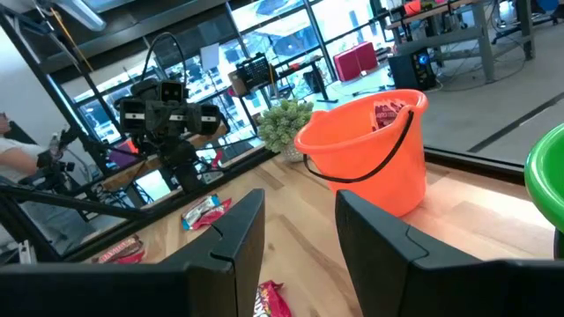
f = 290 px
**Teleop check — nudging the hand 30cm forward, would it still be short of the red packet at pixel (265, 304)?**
no

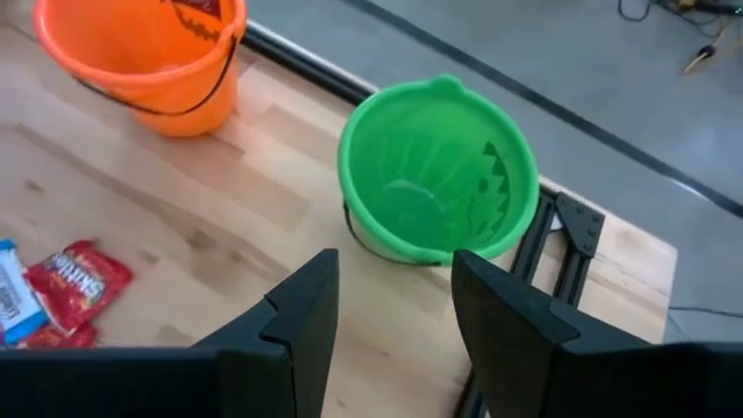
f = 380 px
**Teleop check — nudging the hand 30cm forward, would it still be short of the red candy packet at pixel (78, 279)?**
no

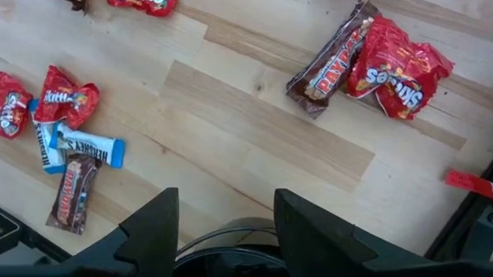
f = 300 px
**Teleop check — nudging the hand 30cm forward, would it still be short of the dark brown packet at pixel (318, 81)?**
no

